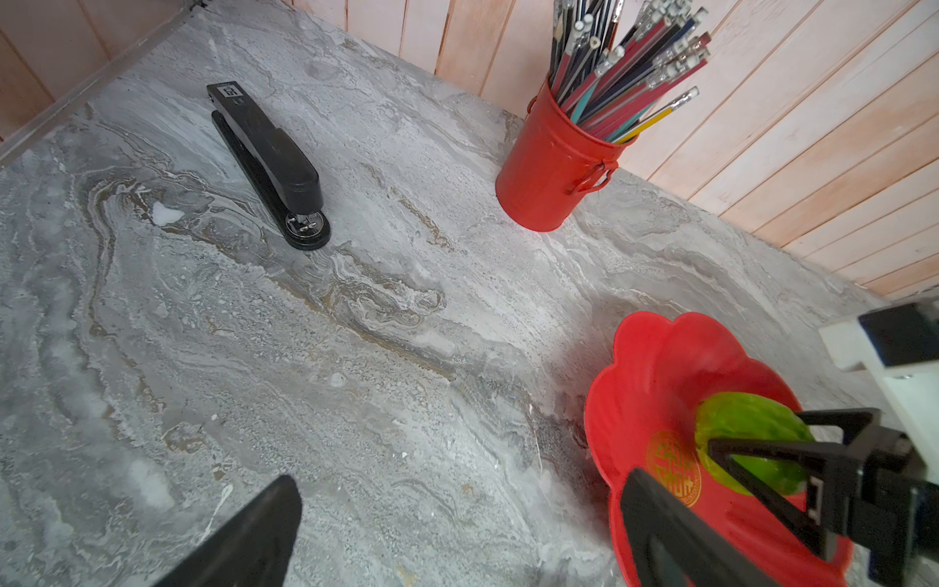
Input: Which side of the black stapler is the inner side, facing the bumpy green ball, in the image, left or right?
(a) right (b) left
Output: (a)
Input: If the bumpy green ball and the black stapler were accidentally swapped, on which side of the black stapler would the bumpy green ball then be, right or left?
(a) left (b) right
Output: (a)
